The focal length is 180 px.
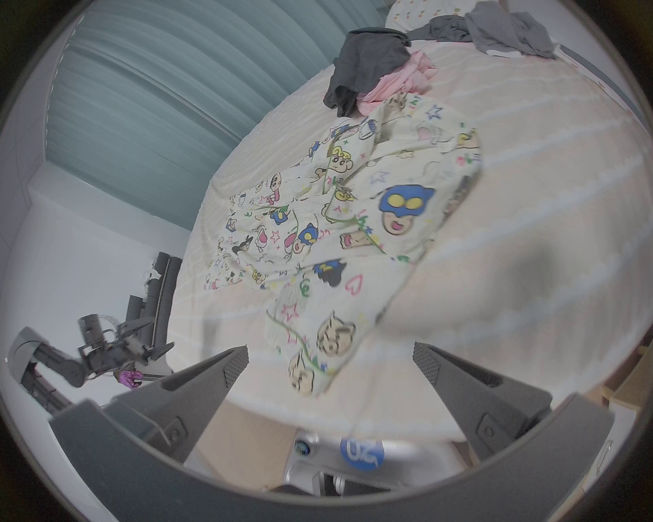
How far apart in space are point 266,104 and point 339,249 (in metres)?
1.571

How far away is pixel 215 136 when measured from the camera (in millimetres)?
1183

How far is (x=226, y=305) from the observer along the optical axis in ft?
1.152

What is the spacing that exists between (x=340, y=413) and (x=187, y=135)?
200.5 cm

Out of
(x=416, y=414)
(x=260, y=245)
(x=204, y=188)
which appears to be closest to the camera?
(x=416, y=414)

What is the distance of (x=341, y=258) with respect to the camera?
0.194 m

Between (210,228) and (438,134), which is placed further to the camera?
(210,228)

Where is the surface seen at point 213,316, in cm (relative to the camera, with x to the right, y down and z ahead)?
(-28.2, 13.7, 38.2)

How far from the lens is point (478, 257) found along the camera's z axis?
5.01 inches

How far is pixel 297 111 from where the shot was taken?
0.564m

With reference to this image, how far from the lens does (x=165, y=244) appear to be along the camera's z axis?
1.819 metres

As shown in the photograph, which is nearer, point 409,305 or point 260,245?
point 409,305

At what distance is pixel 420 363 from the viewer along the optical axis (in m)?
0.085

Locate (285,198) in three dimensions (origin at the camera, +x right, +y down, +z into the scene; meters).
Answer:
(-0.077, -0.122, 0.323)

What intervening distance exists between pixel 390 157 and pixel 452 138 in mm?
83

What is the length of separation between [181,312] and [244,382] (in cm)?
59.5

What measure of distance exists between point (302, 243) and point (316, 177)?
122mm

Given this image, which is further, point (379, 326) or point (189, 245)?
point (189, 245)

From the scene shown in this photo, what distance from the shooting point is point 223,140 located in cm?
123.2

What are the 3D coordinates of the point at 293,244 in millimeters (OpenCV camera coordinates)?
(-50, -25, 263)

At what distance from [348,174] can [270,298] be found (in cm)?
21.5

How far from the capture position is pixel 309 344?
7.61 inches

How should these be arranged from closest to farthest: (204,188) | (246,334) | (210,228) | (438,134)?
(438,134) → (246,334) → (210,228) → (204,188)
